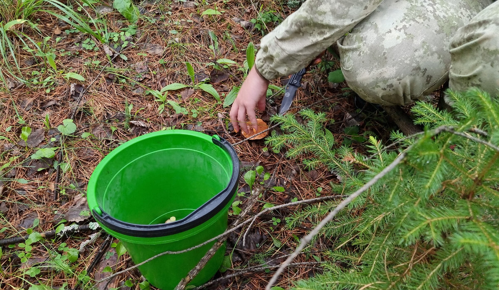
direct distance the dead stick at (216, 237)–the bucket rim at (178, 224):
10.1cm.
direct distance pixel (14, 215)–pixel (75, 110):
32.2cm.
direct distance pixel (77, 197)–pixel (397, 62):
79.1cm.
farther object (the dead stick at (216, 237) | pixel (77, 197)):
Pixel (77, 197).
